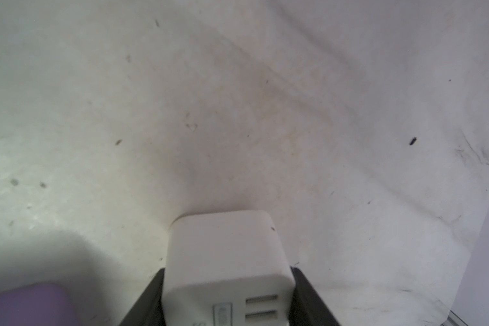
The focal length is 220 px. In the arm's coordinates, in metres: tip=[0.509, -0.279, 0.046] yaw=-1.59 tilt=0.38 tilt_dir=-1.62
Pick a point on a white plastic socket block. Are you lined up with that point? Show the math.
White plastic socket block: pixel (224, 248)
Spot straight below the gripper: (231, 280)
Gap right in the image ≈ -0.003 m
Gap up in the image ≈ 0.022 m
Image right, in the arm's axes = (cos(yaw), sin(yaw)) = (cos(-1.59), sin(-1.59)) = (-0.019, -1.000)
Image up, in the arm's axes = (-sin(yaw), cos(yaw)) = (1.000, -0.019)
Move = gap right × image right + gap up × image up = -0.003 × (-0.019, -1.000) + 0.022 × (1.000, -0.019) = (0.022, 0.003) m
Goal = tip + move = (0.509, -0.279) + (0.022, 0.003) = (0.531, -0.276) m
Length of the move = √(0.022² + 0.003²) = 0.022 m
Lined up (within 0.02 m)? 0.022 ≥ 0.02, so no
